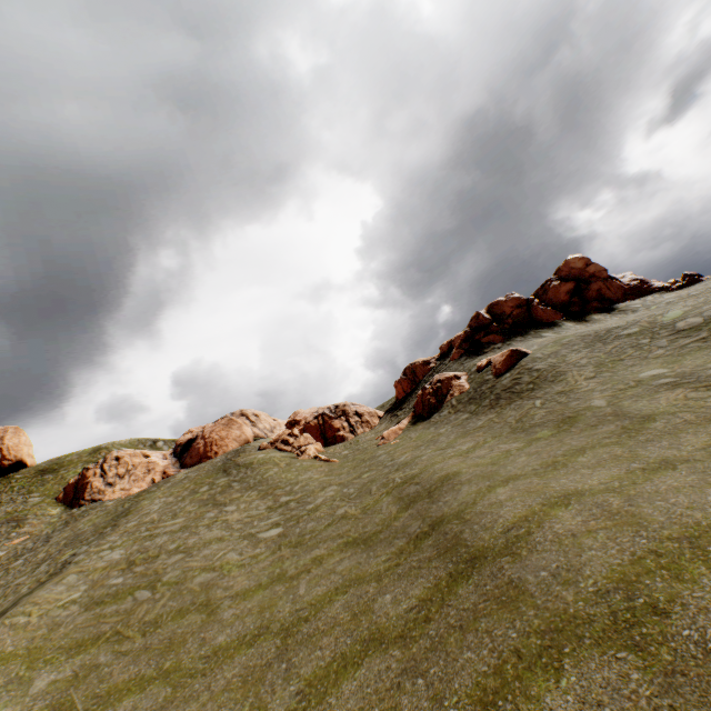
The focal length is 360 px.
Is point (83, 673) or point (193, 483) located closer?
point (83, 673)

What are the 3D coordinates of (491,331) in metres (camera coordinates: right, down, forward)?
(14.16, -2.49, 37.00)

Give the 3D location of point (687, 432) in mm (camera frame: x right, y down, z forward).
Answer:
(10239, 2384, 10977)

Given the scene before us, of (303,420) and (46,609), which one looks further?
(303,420)

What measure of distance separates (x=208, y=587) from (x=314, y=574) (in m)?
5.34

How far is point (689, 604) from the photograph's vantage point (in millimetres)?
5105

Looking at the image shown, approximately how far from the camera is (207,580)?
50.4 ft

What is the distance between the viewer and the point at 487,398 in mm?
25406

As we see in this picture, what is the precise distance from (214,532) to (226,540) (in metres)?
1.90

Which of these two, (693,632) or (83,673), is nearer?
(693,632)

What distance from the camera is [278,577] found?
13.8m

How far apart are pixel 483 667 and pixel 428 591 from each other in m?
2.84

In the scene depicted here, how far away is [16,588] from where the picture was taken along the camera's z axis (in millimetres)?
21984

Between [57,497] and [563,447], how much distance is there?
57833mm

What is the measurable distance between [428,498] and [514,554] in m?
6.38

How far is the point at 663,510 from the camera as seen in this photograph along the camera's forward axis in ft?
23.6

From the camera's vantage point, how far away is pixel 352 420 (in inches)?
1722

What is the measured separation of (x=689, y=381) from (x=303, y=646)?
1729 centimetres

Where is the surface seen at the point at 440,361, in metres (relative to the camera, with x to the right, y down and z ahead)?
(10.48, 0.75, 43.84)

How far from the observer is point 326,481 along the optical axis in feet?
81.0

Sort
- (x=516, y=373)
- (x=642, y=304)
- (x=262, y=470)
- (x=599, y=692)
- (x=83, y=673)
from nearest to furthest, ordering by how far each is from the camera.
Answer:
(x=599, y=692) < (x=83, y=673) < (x=516, y=373) < (x=262, y=470) < (x=642, y=304)

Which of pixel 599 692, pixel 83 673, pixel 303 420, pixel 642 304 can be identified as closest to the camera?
pixel 599 692

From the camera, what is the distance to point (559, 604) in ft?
20.2
